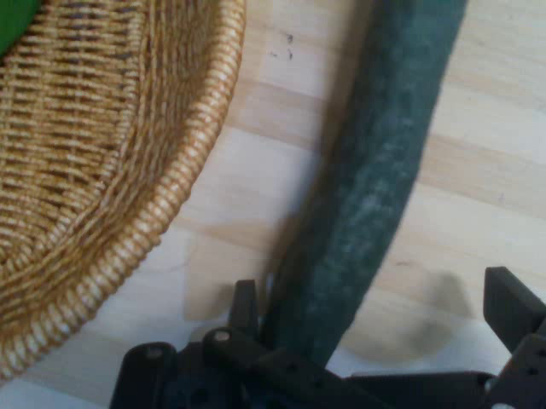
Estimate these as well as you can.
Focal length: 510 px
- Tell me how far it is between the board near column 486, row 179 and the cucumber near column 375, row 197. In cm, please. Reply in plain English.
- Measured point to point, the board near column 486, row 179 and the cucumber near column 375, row 197 are 7.2 cm apart.
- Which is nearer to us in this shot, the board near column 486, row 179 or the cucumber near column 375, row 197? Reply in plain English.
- In the depth comparison of the board near column 486, row 179 and the cucumber near column 375, row 197, the closer one is the cucumber.
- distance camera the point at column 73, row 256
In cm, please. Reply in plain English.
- The range from the camera to the point at column 73, row 256 is 19.2 cm.
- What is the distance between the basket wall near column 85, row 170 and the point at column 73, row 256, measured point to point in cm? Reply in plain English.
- The direct distance between the basket wall near column 85, row 170 and the point at column 73, row 256 works out to 3.5 cm.
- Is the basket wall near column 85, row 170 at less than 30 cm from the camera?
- yes
